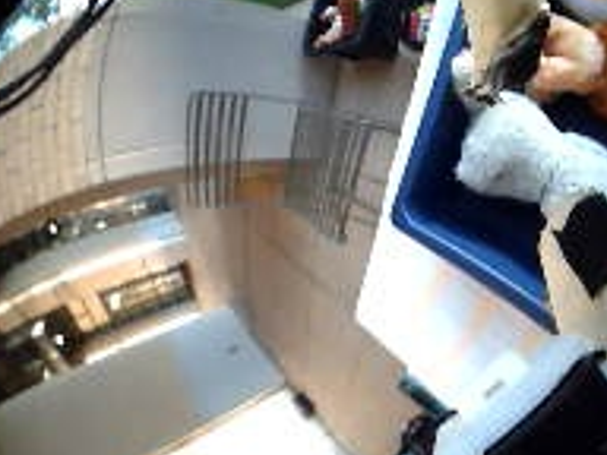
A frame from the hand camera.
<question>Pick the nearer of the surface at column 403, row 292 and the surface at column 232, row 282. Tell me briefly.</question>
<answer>The surface at column 403, row 292, by the look of it.</answer>
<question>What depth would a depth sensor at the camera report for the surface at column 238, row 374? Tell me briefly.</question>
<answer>Somewhere near 10.0ft.</answer>
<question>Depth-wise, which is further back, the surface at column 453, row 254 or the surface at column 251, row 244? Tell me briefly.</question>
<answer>I think the surface at column 251, row 244.</answer>
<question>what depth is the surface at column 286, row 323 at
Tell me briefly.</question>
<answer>8.1ft or so.</answer>
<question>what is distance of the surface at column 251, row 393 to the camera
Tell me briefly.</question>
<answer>Depth: 9.1ft.</answer>
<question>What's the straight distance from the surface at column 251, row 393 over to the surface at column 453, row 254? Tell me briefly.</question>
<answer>Best guess: 11.6ft.</answer>
